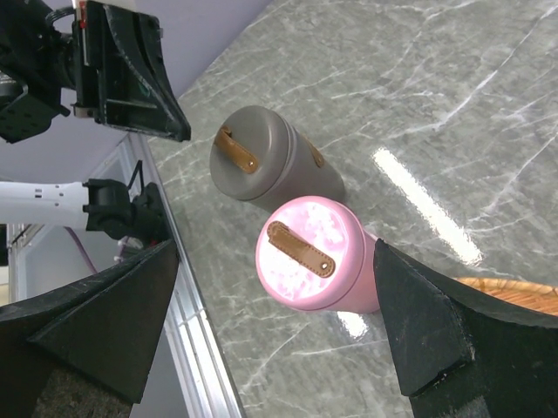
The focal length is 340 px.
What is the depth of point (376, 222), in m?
0.455
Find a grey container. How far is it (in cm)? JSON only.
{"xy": [266, 165], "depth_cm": 35.8}
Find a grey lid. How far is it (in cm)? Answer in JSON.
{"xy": [256, 126], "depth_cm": 37.2}
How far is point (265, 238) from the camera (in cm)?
33.9
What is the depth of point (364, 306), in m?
0.374
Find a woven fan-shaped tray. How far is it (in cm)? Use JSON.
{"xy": [535, 296], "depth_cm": 31.9}
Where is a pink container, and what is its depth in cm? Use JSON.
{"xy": [315, 248], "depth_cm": 30.4}
